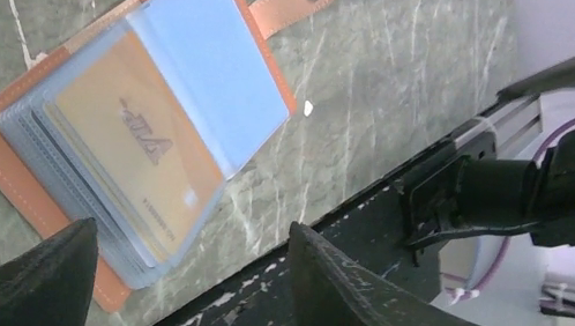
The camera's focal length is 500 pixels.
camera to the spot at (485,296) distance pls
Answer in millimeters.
575
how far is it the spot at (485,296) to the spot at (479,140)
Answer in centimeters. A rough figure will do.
17
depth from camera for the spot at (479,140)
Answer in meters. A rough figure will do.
0.53
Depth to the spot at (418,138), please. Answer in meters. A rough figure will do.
0.45
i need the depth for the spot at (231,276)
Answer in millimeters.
281
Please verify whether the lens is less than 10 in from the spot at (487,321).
Nope.
